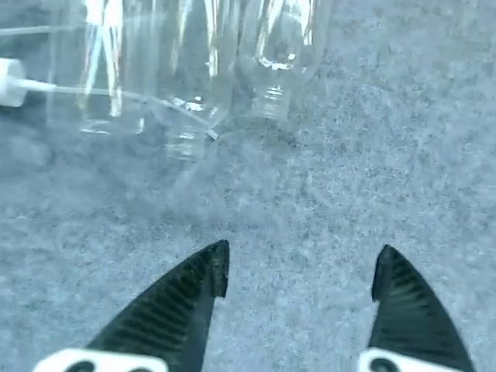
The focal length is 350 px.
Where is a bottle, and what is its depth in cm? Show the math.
Position in the image: (283, 34)
Opposite edges: (239, 50), (319, 62)
Size in the image = sqrt((319 - 239)**2 + (62 - 50)**2) = 81 px
Actual size ~ 4.6 cm
Depth = focal length * actual size / size in the image = 350 * 4.6 / 81 = 19.9 cm
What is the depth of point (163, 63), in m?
0.193
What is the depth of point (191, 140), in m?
0.197
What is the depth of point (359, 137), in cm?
20.6
